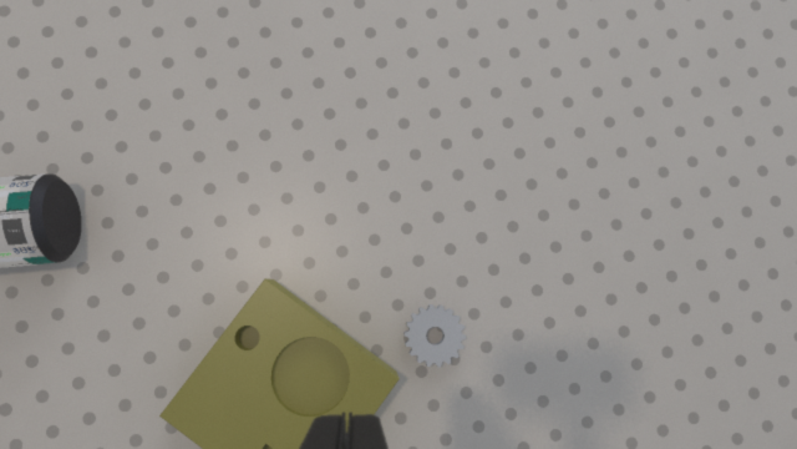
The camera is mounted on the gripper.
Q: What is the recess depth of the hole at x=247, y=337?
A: 0.011 m
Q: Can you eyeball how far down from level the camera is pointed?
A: 82°
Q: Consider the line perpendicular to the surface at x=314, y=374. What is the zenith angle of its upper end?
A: 0°
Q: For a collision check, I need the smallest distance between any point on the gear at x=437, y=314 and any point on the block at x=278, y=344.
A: 0.014 m
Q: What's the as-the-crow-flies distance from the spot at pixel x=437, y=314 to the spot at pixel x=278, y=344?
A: 0.101 m
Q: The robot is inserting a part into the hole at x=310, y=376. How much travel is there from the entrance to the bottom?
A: 0.006 m
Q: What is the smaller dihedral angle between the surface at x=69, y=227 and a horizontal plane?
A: 90°
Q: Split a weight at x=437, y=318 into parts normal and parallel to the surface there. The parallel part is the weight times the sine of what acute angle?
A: 0°
